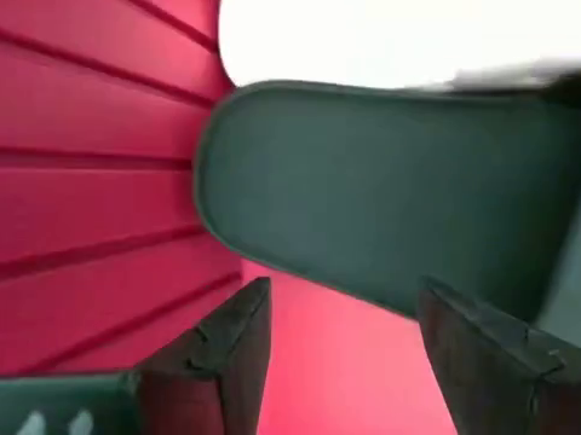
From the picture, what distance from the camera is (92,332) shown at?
0.454 ft

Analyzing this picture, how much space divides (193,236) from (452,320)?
0.468 ft

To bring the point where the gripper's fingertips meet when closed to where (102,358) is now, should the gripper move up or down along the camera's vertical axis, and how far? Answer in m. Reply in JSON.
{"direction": "down", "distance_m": 0.030}

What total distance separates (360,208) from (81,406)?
0.14 m

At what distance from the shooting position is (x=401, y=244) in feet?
0.52

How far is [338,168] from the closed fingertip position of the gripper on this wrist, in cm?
7.4

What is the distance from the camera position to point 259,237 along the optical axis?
0.611ft

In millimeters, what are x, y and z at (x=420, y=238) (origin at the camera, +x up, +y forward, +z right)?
(-9, 155, 53)

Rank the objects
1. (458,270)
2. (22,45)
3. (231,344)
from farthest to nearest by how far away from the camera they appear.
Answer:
(458,270)
(22,45)
(231,344)

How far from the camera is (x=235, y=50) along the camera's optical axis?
0.663 feet

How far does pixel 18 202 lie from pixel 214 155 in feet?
0.29

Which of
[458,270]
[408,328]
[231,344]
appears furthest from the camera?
[408,328]

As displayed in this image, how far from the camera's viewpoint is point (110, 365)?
0.15m

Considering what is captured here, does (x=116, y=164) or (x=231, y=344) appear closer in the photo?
(x=231, y=344)

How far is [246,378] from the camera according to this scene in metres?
0.07

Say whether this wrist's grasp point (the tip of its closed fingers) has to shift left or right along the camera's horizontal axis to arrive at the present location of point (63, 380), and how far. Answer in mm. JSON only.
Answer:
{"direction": "left", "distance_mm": 36}

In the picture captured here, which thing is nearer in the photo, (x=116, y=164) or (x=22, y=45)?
(x=22, y=45)

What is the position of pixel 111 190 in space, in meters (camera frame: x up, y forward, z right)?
(0.010, 0.153, -0.068)

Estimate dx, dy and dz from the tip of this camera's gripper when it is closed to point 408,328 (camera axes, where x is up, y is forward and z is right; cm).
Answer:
(-3.5, 8.4, 4.3)

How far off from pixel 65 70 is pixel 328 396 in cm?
19.4

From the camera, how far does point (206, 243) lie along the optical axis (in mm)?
206

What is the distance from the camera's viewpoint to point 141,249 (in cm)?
16.4

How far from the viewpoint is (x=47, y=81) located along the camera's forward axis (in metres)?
0.13

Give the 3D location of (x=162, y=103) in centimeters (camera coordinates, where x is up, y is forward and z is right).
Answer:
(5.1, 17.9, -5.7)

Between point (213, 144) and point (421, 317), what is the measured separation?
13.1 cm

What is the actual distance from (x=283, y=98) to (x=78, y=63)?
80 millimetres

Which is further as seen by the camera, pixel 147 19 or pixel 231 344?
pixel 147 19
